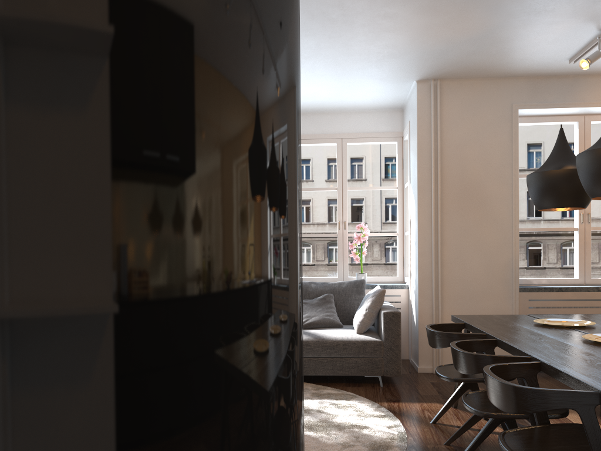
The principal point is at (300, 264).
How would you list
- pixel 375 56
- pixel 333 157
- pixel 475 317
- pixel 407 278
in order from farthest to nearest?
pixel 333 157 → pixel 407 278 → pixel 375 56 → pixel 475 317

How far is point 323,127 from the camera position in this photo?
5959 millimetres

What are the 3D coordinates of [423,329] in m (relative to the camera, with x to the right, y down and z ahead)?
(1.18, 0.63, 4.98)

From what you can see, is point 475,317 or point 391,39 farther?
point 391,39

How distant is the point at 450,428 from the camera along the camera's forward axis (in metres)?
3.38

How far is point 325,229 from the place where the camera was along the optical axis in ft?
198

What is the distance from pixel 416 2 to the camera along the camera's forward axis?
3402 mm

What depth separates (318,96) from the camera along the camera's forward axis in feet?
17.7

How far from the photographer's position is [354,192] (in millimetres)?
59527

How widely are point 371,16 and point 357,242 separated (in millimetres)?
2588

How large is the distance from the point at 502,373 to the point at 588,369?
12.5 inches

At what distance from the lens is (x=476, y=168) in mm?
4926

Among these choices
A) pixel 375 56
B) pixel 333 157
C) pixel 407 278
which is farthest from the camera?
pixel 333 157

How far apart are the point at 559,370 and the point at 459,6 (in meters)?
2.57

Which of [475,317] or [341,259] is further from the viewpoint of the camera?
[341,259]

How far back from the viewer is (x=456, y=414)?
145 inches

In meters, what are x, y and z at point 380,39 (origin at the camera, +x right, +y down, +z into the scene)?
(0.61, -1.73, 3.99)

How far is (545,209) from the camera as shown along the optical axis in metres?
3.44

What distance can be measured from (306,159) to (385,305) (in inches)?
2268

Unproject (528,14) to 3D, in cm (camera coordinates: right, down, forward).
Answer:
(158, -173, 359)

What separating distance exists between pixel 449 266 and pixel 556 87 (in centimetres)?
195

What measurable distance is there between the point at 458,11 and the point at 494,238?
2161 mm
